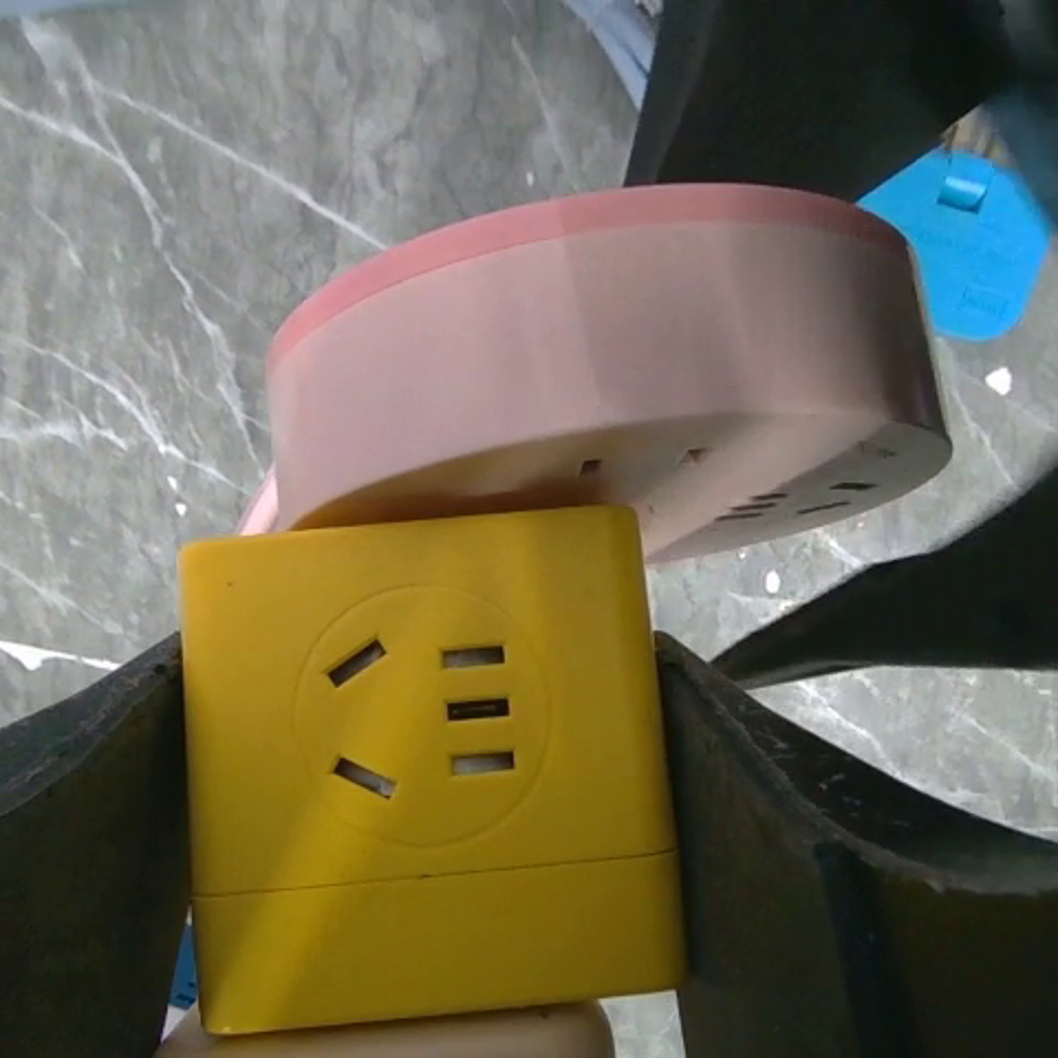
Operator: If the frame were rotated by two half-turns, where would the round pink disc sit relative to the yellow cube outlet block at (424, 728), left or right?
Robot: Right.
Operator: Would a rightward swipe starting at the yellow cube outlet block at (424, 728), as seen by the camera, head toward the round pink disc?
Robot: Yes.
